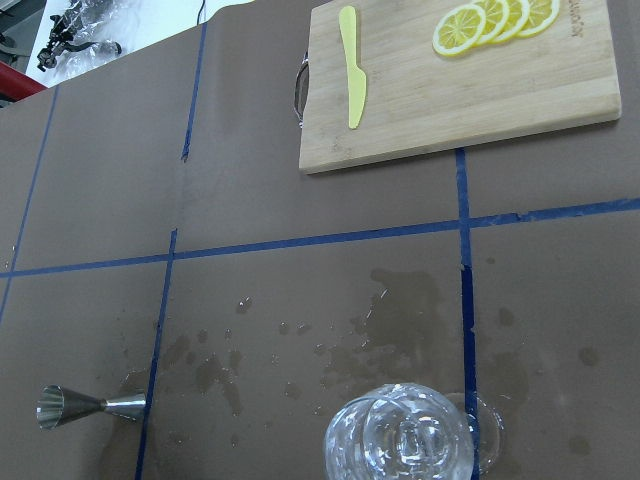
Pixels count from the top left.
What distance is the spot at pixel (12, 450) from the camera at?
A) 401 mm B) 695 mm
Answer:
B)
I want to know how far the spot at pixel (220, 184) is from the camera.
A) 5979 mm B) 1344 mm C) 637 mm D) 2835 mm
Answer:
C)
Estimate how far from the lens the spot at pixel (257, 423) is.
A) 338 mm B) 505 mm C) 755 mm D) 1129 mm
Answer:
B)
